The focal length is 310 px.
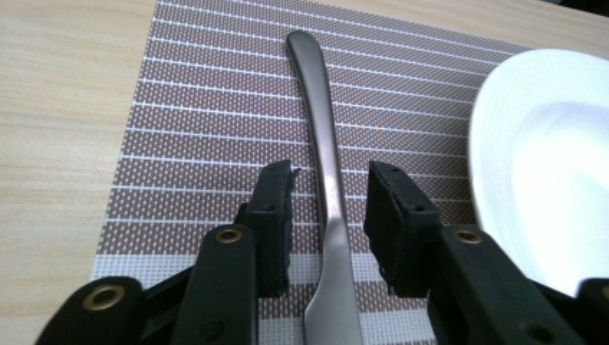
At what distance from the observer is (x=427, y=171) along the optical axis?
156 millimetres

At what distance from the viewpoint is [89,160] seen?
0.117 m

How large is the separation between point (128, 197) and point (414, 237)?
100mm

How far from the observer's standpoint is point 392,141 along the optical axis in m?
0.159

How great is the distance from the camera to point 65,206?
0.354ft

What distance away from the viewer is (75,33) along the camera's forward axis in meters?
0.138

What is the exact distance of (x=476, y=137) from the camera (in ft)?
0.407

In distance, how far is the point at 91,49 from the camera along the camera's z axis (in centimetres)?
13.7

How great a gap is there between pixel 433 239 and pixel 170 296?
0.059m

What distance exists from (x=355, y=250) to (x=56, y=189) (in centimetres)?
11.4

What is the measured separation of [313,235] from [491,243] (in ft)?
0.233

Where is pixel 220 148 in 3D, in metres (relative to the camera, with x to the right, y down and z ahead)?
(-0.035, -0.010, 0.132)

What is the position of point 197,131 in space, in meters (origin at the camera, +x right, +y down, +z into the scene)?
(-0.045, -0.017, 0.133)

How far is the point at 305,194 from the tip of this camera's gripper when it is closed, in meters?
0.023

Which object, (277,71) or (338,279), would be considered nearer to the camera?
(338,279)

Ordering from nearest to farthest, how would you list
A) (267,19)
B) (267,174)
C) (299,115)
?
(267,174) < (299,115) < (267,19)

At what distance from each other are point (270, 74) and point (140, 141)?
0.070 meters

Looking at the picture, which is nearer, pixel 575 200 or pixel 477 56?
pixel 575 200

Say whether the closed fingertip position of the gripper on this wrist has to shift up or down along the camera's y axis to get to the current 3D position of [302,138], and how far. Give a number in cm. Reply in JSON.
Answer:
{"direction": "up", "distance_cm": 2.2}

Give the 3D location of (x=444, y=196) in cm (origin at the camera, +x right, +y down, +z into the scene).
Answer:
(7.0, 1.2, 15.2)

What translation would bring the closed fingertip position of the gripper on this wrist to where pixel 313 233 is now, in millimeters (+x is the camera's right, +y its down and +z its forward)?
(-6, 19, 15)

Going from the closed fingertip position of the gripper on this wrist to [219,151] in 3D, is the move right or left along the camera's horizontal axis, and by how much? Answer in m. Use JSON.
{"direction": "left", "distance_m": 0.046}

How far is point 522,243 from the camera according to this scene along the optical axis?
11.5 cm

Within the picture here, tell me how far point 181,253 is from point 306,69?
104 millimetres

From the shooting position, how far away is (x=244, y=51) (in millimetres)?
159

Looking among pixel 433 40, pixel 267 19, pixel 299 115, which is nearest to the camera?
pixel 299 115
